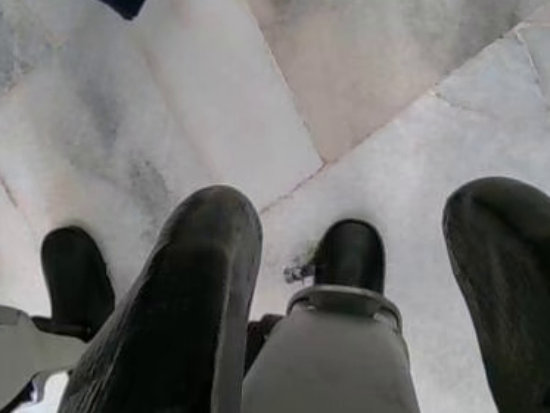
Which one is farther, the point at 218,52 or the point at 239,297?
the point at 218,52

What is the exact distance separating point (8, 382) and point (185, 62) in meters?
0.345

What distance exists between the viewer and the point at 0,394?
1.368ft

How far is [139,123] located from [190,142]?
59 mm

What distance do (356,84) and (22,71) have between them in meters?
0.352

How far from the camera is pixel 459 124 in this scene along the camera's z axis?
583mm

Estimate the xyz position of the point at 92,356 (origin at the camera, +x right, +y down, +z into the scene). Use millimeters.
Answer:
(-21, 17, 67)

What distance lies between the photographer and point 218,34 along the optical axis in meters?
0.600

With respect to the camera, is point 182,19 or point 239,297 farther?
point 182,19

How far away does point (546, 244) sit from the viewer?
7.3 cm

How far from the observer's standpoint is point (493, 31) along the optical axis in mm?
572

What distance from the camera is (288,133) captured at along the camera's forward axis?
60.1 centimetres

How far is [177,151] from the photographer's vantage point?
2.020 feet

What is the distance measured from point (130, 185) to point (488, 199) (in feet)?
1.859

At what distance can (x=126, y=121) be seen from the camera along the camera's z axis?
619mm

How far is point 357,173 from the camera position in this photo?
23.54 inches

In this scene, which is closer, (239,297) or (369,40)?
(239,297)

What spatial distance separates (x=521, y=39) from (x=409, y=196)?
0.599ft

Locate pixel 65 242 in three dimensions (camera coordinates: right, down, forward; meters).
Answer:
(-0.219, 0.038, 0.615)

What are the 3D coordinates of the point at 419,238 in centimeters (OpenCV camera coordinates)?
(14.4, 3.1, 59.7)

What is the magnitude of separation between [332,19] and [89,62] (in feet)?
0.837
